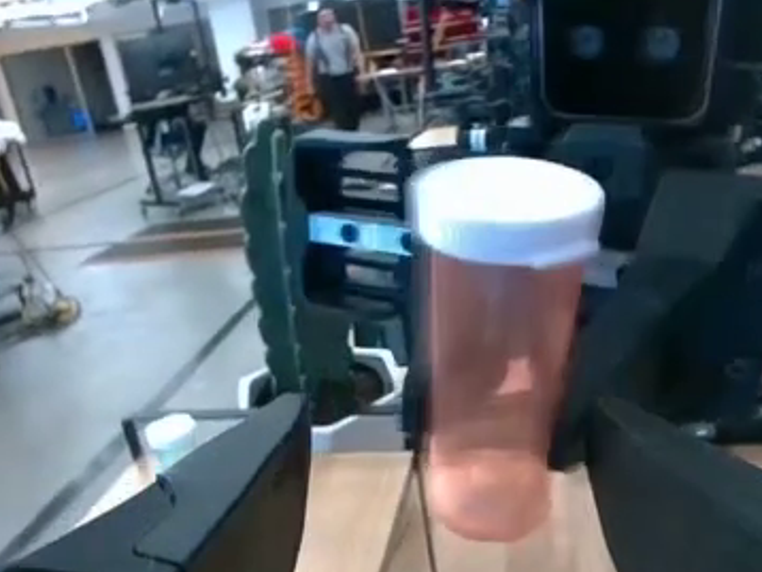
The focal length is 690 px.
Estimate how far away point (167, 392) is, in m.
2.856
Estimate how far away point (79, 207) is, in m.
5.504
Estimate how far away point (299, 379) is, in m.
0.513
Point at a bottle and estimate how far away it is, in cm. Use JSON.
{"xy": [490, 381], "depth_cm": 11.3}
